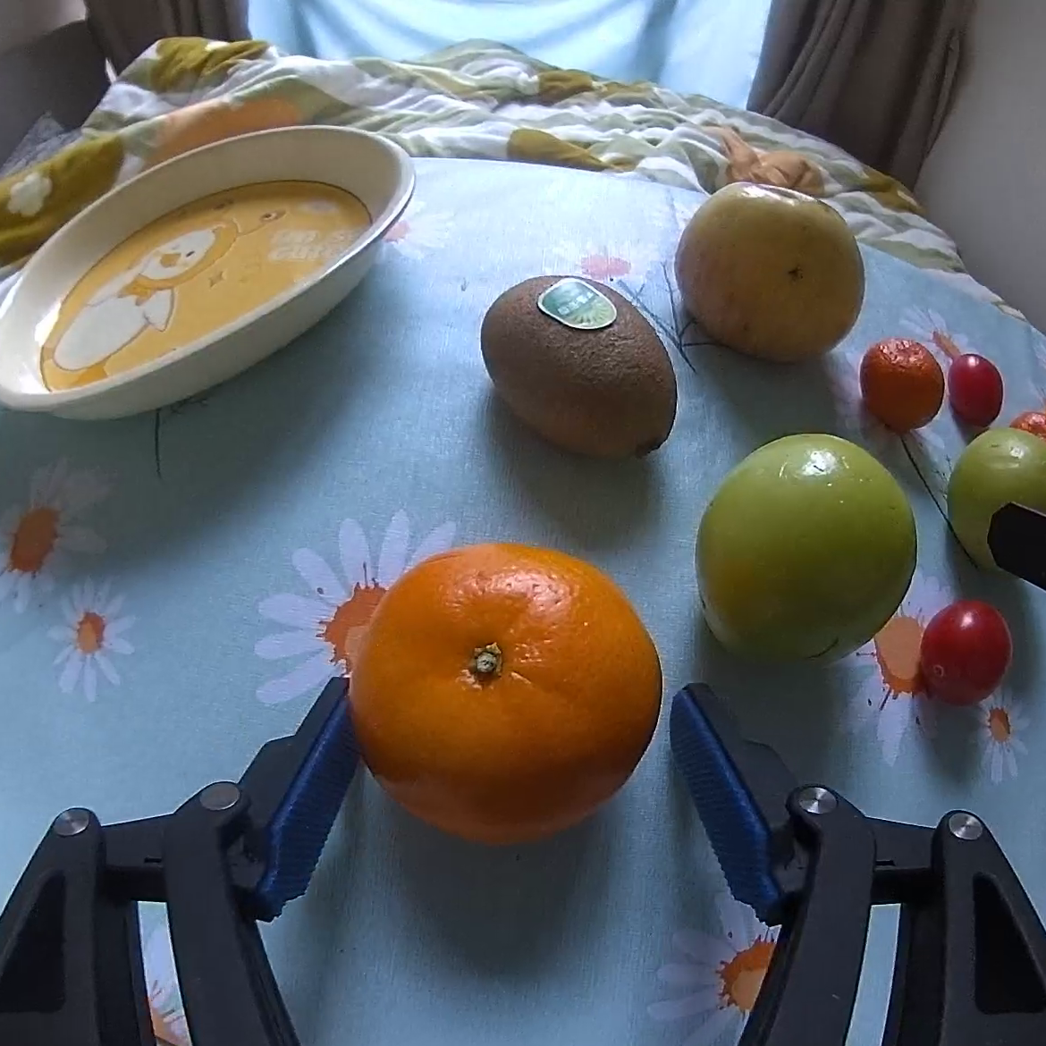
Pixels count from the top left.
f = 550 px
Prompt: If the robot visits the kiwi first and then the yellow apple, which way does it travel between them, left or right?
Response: right

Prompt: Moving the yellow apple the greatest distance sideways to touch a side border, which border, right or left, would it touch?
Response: left

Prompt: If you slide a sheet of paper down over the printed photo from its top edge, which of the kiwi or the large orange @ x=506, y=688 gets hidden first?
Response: the kiwi

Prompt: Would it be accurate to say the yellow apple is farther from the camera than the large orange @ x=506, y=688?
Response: yes

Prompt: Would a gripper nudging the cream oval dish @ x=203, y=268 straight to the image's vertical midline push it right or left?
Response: right

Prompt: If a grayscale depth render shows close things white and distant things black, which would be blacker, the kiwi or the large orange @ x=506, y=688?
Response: the kiwi

